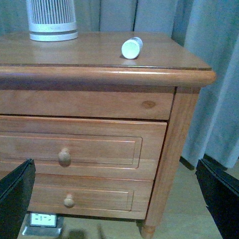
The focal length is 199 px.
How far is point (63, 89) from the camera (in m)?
0.330
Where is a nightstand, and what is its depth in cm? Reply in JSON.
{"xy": [88, 75], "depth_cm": 30.2}
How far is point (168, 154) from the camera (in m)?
0.391
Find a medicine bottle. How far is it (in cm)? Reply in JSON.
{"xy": [131, 47], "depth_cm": 32.5}
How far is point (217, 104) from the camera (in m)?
0.657
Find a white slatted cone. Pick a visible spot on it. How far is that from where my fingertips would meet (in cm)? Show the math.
Where the fingertips would meet: at (114, 166), depth ≈ 10.0 cm
White slatted cone: at (51, 19), depth ≈ 47.6 cm
Ahead = object depth - fingertip depth = 47.6 - 10.0 = 37.6 cm
Right of the fingertips ≈ -12.2 cm
Down from the fingertips ≈ -27.0 cm
Straight-line distance = √(ahead² + right² + down²) = √(37.6² + (-12.2)² + (-27.0)²) = 47.9 cm
